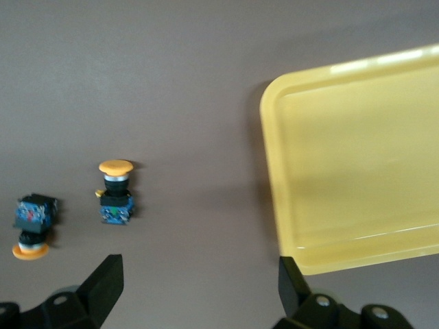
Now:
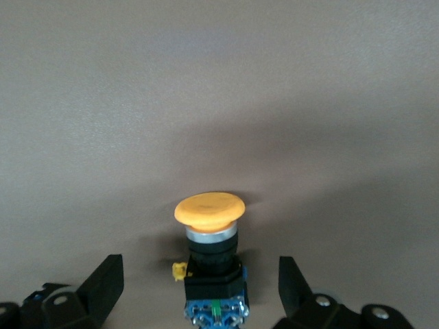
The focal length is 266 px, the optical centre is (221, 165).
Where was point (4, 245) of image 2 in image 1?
[13, 172]
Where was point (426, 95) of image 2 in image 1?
[223, 130]
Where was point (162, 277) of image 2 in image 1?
[94, 198]
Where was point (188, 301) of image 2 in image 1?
[101, 206]
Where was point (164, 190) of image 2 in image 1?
[98, 155]
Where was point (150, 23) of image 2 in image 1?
[98, 76]
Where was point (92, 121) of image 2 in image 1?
[66, 117]
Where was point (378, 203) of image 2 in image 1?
[199, 176]
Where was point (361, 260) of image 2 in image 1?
[189, 202]
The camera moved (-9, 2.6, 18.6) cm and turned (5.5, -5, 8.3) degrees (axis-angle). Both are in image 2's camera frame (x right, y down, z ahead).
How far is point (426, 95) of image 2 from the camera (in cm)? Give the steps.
Match in image 1: (223, 130)
Lens distortion: small
Without the rotation = (223, 130) rotated by (-5.5, 5, -8.3) degrees = (243, 154)
Parallax in x = 243 - 426 = -183 px
Pixels from centre = 243 - 221 = 22 px
Depth = (focal length · move right - pixels from centre · move ahead) / parallax = (266 · (-9) - 22 · 18.6) / (-183) = (-2394 - 409.2) / (-183) = -2803.2 / (-183) = 15.3 cm
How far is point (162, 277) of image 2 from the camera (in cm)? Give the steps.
Match in image 1: (94, 198)
Lens distortion: small
Without the rotation = (94, 198) rotated by (-5.5, 5, -8.3) degrees = (127, 239)
Parallax in y = 239 - 277 = -38 px
Pixels from centre = 239 - 165 = 74 px
Depth = (focal length · move down - pixels from centre · move ahead) / parallax = (266 · 2.6 - 74 · 18.6) / (-38) = (691.6 - 1376.4) / (-38) = -684.8 / (-38) = 18.0 cm
